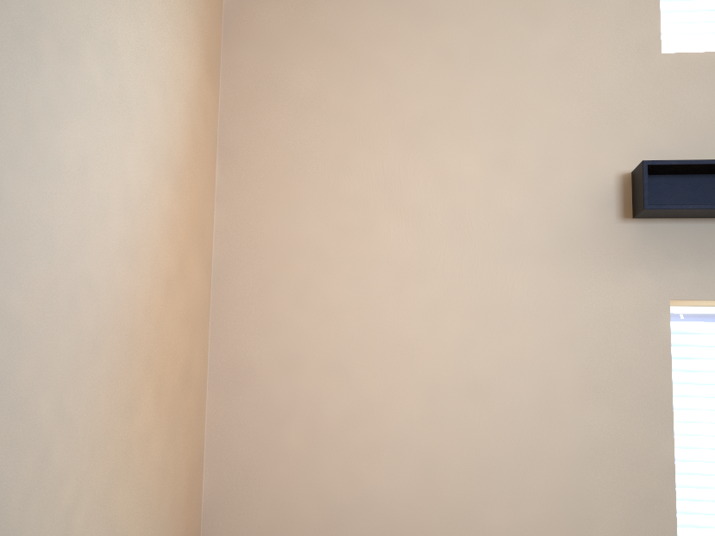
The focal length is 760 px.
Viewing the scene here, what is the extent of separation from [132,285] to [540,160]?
1912mm

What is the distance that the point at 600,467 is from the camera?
333 centimetres

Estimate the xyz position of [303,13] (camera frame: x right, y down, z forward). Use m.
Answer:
(-0.27, -1.25, 3.75)

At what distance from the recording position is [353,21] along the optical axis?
12.2ft

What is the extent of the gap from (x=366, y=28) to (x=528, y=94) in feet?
2.77

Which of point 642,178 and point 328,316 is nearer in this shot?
point 642,178

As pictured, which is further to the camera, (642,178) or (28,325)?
(642,178)

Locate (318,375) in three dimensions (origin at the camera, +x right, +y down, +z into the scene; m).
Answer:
(-0.18, 0.49, 3.52)

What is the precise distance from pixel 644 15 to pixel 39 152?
109 inches

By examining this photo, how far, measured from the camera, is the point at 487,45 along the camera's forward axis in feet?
11.9

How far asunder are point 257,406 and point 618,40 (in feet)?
7.84

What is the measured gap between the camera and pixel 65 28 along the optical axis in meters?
2.25

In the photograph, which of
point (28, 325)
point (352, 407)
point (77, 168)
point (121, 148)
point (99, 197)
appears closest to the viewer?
point (28, 325)

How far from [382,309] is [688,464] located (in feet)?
5.38

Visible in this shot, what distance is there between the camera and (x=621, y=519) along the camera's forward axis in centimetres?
329

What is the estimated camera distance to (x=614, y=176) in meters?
3.48

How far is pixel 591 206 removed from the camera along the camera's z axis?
347 centimetres

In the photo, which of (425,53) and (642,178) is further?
(425,53)

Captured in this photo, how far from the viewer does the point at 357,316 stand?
11.6 ft

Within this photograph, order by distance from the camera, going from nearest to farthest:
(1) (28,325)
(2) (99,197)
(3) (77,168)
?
(1) (28,325) → (3) (77,168) → (2) (99,197)

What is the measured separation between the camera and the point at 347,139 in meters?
3.65

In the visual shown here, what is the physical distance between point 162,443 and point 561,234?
1.95 m

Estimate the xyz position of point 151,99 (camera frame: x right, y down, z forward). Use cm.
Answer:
(-78, -64, 290)
